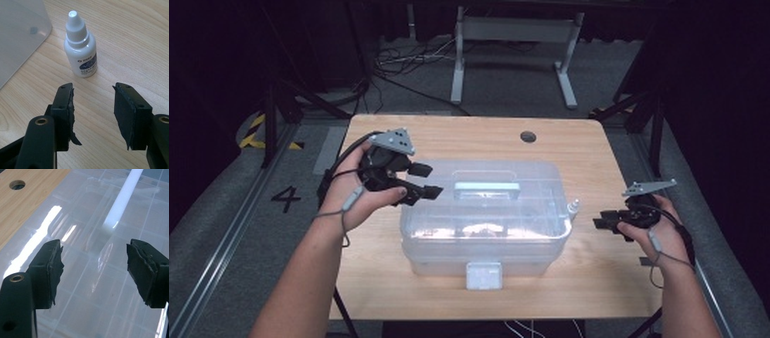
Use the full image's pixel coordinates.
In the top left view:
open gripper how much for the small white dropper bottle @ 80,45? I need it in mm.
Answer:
29 mm wide.
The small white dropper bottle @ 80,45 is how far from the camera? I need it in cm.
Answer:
About 13.2 cm from the camera.
